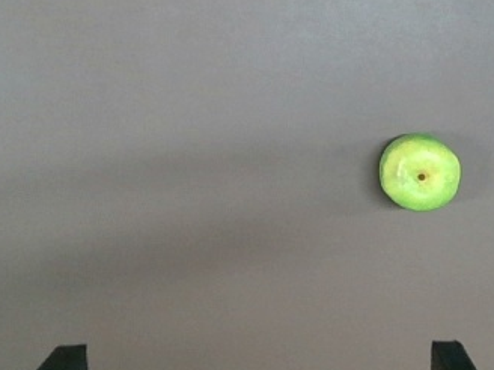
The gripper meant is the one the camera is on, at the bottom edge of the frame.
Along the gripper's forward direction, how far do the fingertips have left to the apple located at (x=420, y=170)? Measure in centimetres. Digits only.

41.2

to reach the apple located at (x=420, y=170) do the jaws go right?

Yes.

